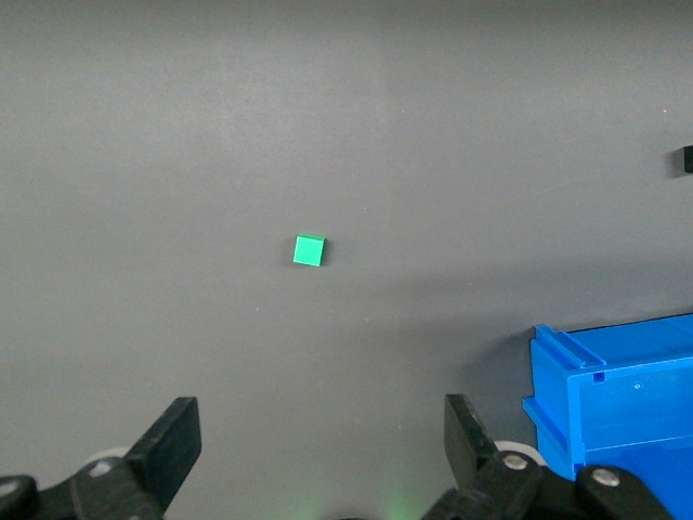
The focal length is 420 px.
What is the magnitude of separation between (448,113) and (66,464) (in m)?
0.79

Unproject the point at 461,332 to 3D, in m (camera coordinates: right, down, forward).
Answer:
(0.165, 0.099, 0.617)

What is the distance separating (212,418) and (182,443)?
56.4 centimetres

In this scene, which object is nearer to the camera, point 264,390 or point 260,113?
point 260,113

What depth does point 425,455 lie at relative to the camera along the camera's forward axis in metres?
0.66

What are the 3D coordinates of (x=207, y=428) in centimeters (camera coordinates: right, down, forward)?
(-22.2, 25.6, 65.2)

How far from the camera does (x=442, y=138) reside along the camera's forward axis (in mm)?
558

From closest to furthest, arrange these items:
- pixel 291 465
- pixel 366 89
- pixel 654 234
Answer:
pixel 366 89 → pixel 654 234 → pixel 291 465

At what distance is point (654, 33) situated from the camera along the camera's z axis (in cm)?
53.0

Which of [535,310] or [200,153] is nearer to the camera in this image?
[200,153]

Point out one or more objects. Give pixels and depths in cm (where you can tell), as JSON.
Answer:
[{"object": "green cube", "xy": [309, 250], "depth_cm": 55.8}, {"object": "black cube", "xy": [687, 160]}]

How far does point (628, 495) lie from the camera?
91 millimetres

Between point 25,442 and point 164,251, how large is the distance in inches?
15.49

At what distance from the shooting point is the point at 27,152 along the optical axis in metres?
0.56

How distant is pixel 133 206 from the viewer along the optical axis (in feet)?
1.90

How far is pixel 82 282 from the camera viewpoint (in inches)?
23.70

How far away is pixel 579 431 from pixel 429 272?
0.27 m

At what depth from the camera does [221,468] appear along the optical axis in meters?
0.67
